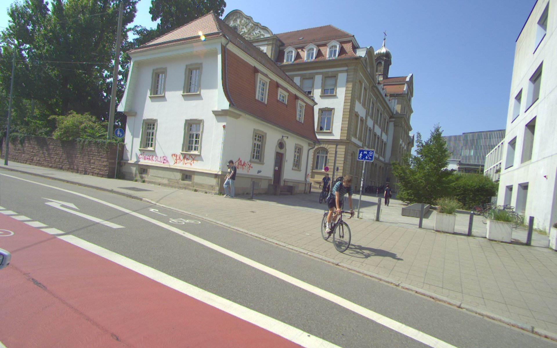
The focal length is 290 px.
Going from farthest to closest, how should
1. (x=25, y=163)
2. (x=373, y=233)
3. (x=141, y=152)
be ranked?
(x=25, y=163)
(x=141, y=152)
(x=373, y=233)

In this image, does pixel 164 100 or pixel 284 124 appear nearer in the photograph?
pixel 164 100

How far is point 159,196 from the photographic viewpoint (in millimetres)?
12522

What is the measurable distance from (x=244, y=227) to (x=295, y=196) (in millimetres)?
11956

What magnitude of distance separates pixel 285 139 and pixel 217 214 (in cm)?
1181

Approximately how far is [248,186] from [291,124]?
650cm

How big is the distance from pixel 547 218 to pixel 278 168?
14521 millimetres

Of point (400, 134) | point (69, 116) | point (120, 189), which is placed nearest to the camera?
point (120, 189)

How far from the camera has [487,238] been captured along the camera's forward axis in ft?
31.6

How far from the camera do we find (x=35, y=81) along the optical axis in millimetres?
24462

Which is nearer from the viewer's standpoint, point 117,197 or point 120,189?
point 117,197

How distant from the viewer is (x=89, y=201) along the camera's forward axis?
31.4 feet

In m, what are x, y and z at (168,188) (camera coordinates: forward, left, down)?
(15.92, 6.17, 0.38)

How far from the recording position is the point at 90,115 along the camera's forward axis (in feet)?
75.6

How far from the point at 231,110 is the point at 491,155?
7625 centimetres

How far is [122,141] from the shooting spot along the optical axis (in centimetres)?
2213

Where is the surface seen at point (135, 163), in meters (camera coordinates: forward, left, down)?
(18.32, 9.24, -1.13)

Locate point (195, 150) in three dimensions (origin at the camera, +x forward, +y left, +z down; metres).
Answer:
(16.26, 4.80, -1.73)

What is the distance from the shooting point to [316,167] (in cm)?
3614

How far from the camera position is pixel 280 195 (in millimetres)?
19058

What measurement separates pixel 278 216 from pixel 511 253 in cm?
698

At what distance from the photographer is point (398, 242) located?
8.17m

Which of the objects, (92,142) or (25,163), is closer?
(92,142)
